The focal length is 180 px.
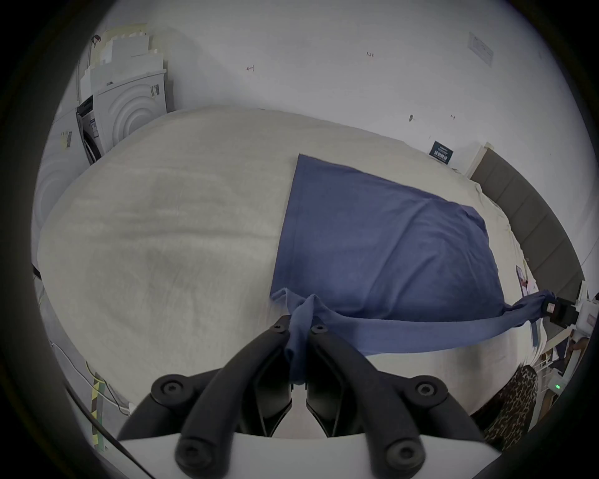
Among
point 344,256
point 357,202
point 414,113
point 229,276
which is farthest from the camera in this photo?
point 414,113

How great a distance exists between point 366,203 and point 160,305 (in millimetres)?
376

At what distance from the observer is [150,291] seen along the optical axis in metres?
0.165

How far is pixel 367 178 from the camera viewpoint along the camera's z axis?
1.309 ft

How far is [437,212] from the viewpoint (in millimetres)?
372

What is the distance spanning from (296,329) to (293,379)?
32mm

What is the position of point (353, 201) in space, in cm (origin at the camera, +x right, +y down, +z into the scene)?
(10.4, -7.6, 32.9)

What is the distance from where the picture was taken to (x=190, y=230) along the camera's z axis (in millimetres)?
231

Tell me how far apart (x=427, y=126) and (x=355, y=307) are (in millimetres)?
1182

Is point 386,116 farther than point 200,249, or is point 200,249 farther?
point 386,116

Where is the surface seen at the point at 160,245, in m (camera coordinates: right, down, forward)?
(-0.203, 0.008, 0.206)

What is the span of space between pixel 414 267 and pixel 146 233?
1.441 feet

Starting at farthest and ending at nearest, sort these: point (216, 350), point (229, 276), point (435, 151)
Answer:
point (435, 151), point (229, 276), point (216, 350)

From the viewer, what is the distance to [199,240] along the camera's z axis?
22.3 cm

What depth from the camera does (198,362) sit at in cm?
13.4

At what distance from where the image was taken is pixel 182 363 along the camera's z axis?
0.421ft

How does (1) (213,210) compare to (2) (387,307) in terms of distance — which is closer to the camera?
(2) (387,307)

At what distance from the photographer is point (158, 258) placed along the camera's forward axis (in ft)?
0.635

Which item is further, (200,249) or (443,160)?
(443,160)

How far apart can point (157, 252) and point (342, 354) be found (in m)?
0.259

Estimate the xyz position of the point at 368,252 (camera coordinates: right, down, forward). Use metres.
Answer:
(0.105, 0.019, 0.258)

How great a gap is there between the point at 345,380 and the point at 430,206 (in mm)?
484

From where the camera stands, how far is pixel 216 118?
590 millimetres
